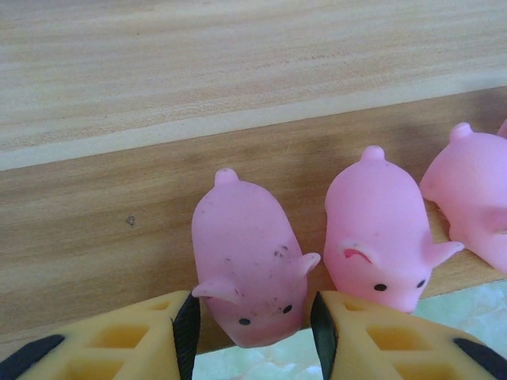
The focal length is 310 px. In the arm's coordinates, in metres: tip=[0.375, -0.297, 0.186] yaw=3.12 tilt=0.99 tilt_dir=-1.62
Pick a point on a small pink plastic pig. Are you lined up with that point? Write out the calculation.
Small pink plastic pig: pixel (254, 268)
Where the gripper would land if lowered vertically: (257, 287)
Error right in the image ≈ -0.001 m
Error up in the image ≈ 0.001 m
Image right, in the arm's axes = (cos(yaw), sin(yaw)) = (cos(3.12), sin(3.12)) = (-1.000, 0.022)
Image up, in the arm's axes = (-sin(yaw), cos(yaw)) = (-0.022, -1.000)
Move = error right × image right + error up × image up = -0.001 × (-1.000, 0.022) + 0.001 × (-0.022, -1.000) = (0.001, -0.001) m
Target = tip + move = (0.375, -0.297) + (0.001, -0.001) = (0.376, -0.298) m
Length of the move = √(0.001² + (-0.001)²) = 0.001 m
Lined up (within 0.02 m)? 0.001 < 0.02, so yes
